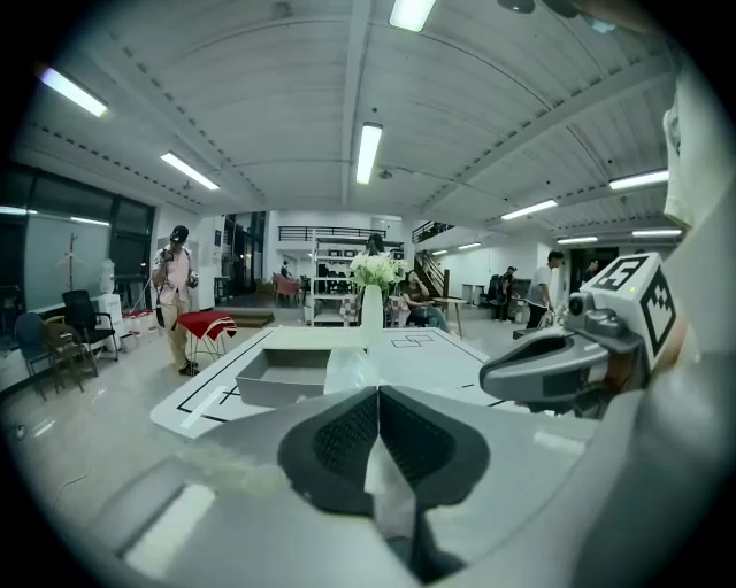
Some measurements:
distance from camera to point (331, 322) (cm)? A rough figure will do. 324 centimeters from the camera.
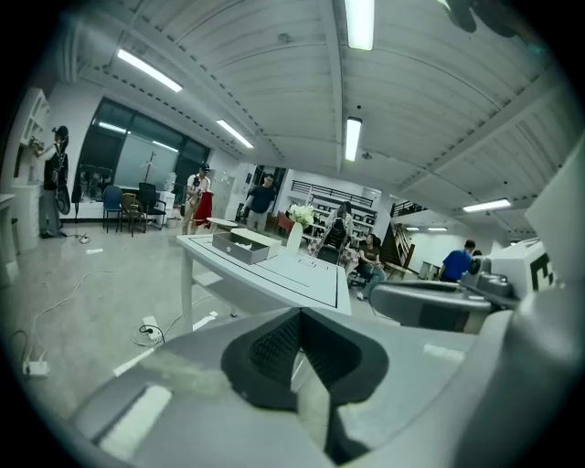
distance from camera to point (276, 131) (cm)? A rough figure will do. 263 centimeters from the camera.
